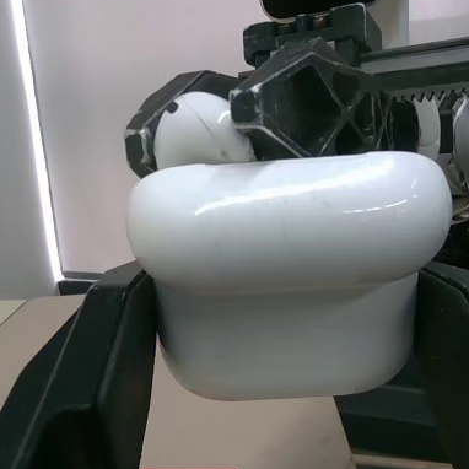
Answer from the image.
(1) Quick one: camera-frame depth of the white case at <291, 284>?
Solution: Around 7.6 cm
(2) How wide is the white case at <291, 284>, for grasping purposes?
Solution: Around 4.4 cm
